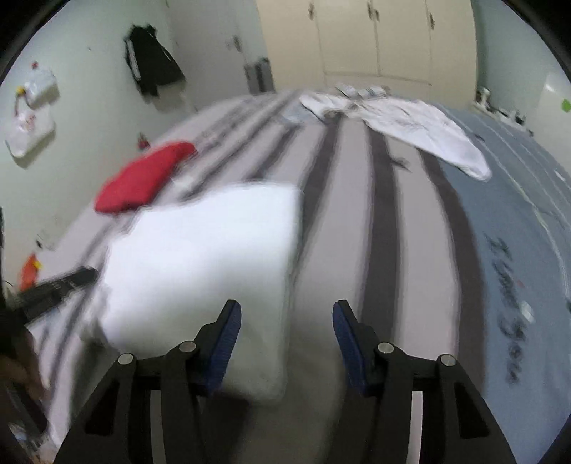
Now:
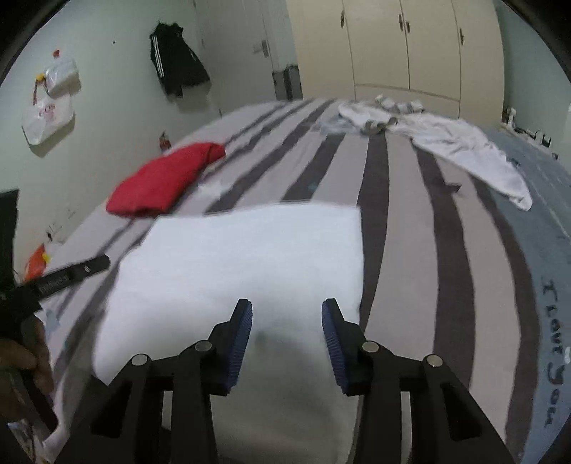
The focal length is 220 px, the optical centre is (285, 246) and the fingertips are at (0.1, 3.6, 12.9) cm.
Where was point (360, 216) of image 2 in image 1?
[297, 193]
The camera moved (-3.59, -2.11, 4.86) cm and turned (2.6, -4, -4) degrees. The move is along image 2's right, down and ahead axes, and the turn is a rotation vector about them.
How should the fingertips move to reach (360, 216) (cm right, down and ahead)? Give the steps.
In image 1: (297, 193)
Lens distortion: small
Corrected for the turn = (297, 193) rotated by (-2.6, 4, 4) degrees = (316, 205)
Disparity in x = 316 − 360 = -44 px
Pixels from centre = 316 − 285 = 31 px
Depth = (focal length × move right − pixels from centre × move ahead) / disparity = (220 × (-3.59) − 31 × 4.86) / (-44) = (-789.8 − 150.66) / (-44) = -940.46 / (-44) = 21.4 cm
Right of the camera ≈ 7.6 cm
Down from the camera ≈ -3.1 cm
From the fingertips = (right, down, depth) − fingertips = (7.6, -3.1, 21.4) − (0.1, 3.6, 12.9) = (7.5, -6.7, 8.5) cm
Between the fingers? no
